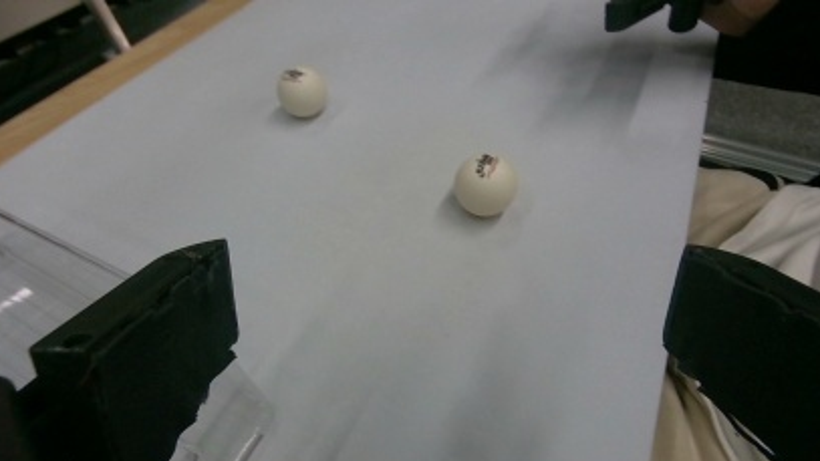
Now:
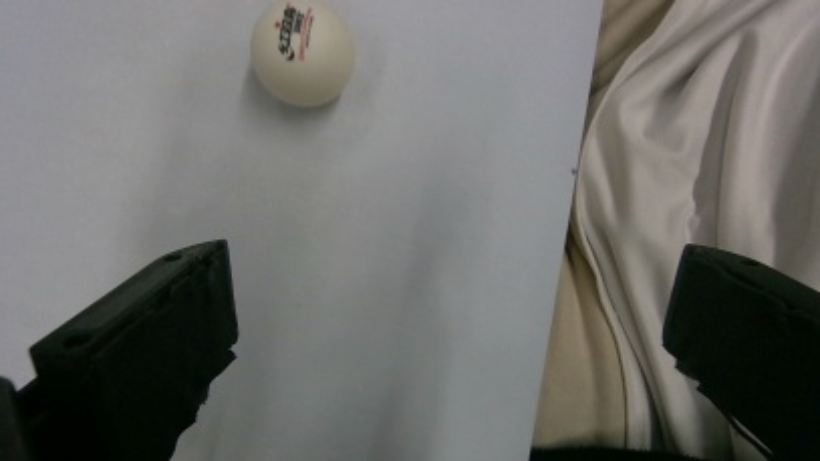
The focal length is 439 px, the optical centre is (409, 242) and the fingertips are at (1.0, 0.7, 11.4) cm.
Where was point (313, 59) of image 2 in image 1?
[494, 180]
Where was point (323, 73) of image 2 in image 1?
[496, 193]
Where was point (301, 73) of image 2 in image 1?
[485, 186]
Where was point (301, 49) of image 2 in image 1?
[489, 172]
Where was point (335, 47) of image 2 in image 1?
[508, 181]
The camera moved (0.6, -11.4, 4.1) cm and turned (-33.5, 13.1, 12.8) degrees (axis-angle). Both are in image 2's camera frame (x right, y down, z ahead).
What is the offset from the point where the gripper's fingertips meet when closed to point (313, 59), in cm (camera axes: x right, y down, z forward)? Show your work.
In image 1: (494, 180)
Lens distortion: small
With the camera's turn undone = (494, 180) rotated by (33.5, -13.1, -12.8) degrees = (345, -154)
Shift in y = -154 - 59 = -213 px
Pixels from centre = -154 - 242 = -396 px
Depth = (focal length * move down - pixels from centre * move ahead) / shift = (439 * (-11.4) - (-396) * 4.1) / (-213) = (-5004.6 - (-1623.6)) / (-213) = -3381 / (-213) = 15.9 cm
Right of the camera = (x - centre x) * depth / focal length = (313 - 409) * 15.9 / 439 = -3.5 cm
Down from the camera = (y - centre y) * depth / focal length = (59 - 242) * 15.9 / 439 = -6.6 cm
Offset = (right, down, depth) - fingertips = (-3.5, -6.6, 15.9) - (1.0, 0.7, 11.4) = (-4.5, -7.3, 4.5) cm
Between the fingers? no
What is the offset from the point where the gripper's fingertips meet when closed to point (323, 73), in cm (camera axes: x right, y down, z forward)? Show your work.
In image 1: (496, 193)
Lens distortion: small
With the camera's turn undone = (496, 193) rotated by (33.5, -13.1, -12.8) degrees = (351, -132)
Shift in y = -132 - 73 = -205 px
Pixels from centre = -132 - 242 = -374 px
Depth = (focal length * move down - pixels from centre * move ahead) / shift = (439 * (-11.4) - (-374) * 4.1) / (-205) = (-5004.6 - (-1533.4)) / (-205) = -3471.2 / (-205) = 16.9 cm
Right of the camera = (x - centre x) * depth / focal length = (323 - 409) * 16.9 / 439 = -3.3 cm
Down from the camera = (y - centre y) * depth / focal length = (73 - 242) * 16.9 / 439 = -6.5 cm
Offset = (right, down, depth) - fingertips = (-3.3, -6.5, 16.9) - (1.0, 0.7, 11.4) = (-4.3, -7.2, 5.5) cm
Between the fingers? no
